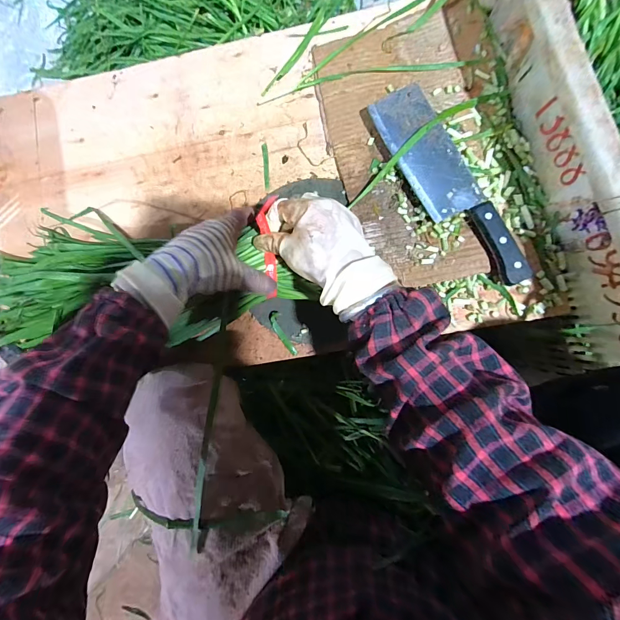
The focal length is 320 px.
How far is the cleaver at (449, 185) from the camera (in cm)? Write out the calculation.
Endpoints: (387, 95), (508, 285)
True span ≈ 27.7 cm
Apparent span = √((508 - 387)² + (285 - 95)²) = 225 px
Depth = focal length × true span / apparent span = 320 × 27.7 / 225 = 39.4 cm
